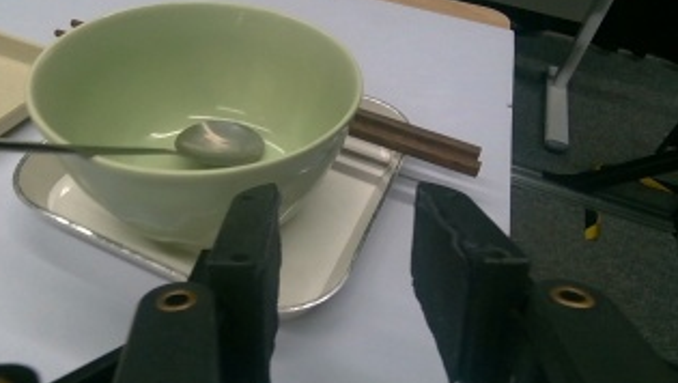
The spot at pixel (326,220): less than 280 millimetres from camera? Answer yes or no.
Yes
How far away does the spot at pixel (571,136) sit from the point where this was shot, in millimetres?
About 1541 millimetres
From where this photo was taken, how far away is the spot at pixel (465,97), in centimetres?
About 32.0 centimetres
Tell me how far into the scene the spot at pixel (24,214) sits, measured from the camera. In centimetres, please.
About 19.3 centimetres
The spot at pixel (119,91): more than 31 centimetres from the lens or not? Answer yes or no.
No
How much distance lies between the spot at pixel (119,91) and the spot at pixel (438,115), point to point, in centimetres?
About 18.7 centimetres
